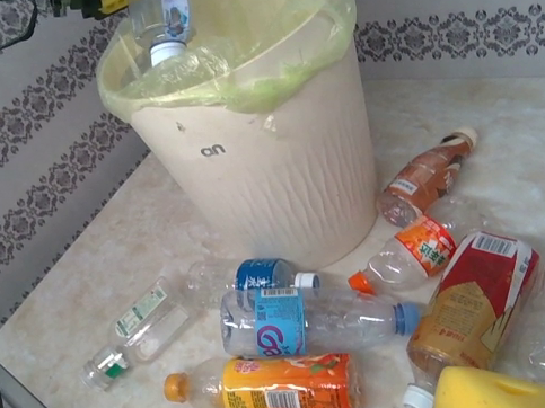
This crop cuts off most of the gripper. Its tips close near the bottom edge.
Going 70 centimeters along the direction the fingers point: short of the blue-labelled bottle near (316,320) still? (yes/no) Answer: no
need to line the fingers up with the blue-labelled bottle near (316,320), which way, left or right? Answer: That's right.
